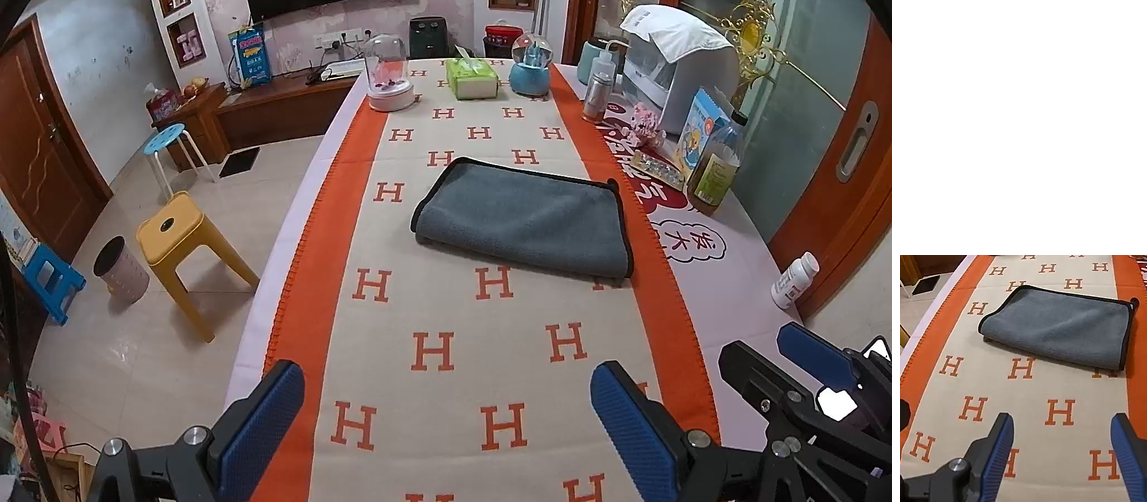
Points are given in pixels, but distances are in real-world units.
Straight-line distance, point (1119, 280) to point (952, 270): 83 inches.
The distance between the camera and point (952, 270) comes out to 86 inches.
The estimated depth of point (937, 271) from the camera is 88 inches.
In camera coordinates, point (1053, 497) has a depth of 12 inches.
The camera is separated from point (981, 274) by 26 inches.
Between point (937, 271) and point (981, 274), the distance is 76 inches.
